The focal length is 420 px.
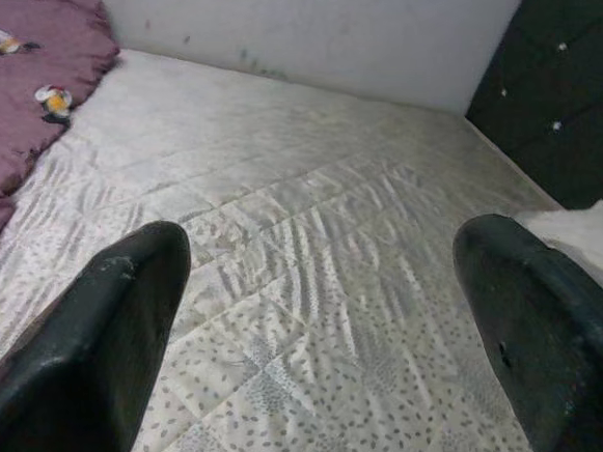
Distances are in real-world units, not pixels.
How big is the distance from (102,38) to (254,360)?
3.180 feet

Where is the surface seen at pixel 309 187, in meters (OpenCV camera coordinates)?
(0.017, -0.079, 0.864)

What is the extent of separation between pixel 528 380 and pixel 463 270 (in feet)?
0.101

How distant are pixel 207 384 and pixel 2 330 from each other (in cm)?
23.1

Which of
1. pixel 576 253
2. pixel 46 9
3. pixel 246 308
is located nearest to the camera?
pixel 246 308

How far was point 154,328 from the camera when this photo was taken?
82 millimetres

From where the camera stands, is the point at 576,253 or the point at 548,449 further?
the point at 576,253

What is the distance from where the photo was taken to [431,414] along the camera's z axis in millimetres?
511

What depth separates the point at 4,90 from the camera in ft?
2.641

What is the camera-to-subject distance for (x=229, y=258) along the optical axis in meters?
0.639

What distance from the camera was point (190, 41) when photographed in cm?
126.5

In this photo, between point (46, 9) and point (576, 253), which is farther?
point (46, 9)

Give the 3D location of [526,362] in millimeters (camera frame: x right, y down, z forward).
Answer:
(39, 24, 74)

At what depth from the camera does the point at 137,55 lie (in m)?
1.203

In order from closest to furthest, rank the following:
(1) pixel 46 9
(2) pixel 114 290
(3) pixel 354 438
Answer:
1. (2) pixel 114 290
2. (3) pixel 354 438
3. (1) pixel 46 9

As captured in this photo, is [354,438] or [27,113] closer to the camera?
[354,438]

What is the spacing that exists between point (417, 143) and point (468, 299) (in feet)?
3.846

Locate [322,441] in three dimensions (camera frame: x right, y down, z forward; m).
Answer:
(0.022, 0.228, 0.451)

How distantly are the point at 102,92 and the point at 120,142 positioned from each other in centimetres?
23.3

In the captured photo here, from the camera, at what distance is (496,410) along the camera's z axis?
54.0 centimetres

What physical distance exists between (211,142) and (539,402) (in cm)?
89.4

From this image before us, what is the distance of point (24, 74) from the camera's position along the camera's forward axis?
87.4cm

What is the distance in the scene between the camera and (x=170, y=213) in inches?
27.16
